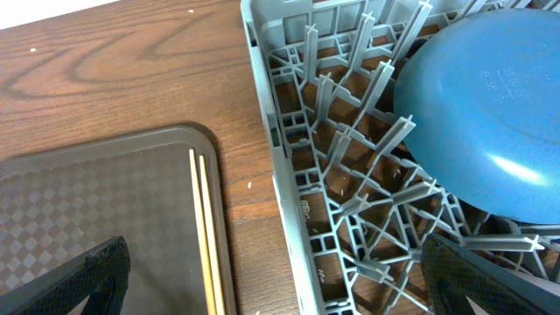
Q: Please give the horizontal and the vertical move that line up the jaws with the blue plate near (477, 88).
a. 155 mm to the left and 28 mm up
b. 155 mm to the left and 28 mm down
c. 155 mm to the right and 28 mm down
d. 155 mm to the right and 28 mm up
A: d
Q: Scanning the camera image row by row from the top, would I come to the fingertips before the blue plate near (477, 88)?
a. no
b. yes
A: a
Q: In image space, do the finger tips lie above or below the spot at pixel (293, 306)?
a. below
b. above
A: b
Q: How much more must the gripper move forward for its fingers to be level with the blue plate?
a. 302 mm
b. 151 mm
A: b
